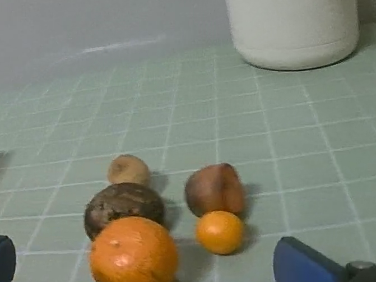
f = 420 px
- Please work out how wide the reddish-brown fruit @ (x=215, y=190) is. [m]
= 0.032
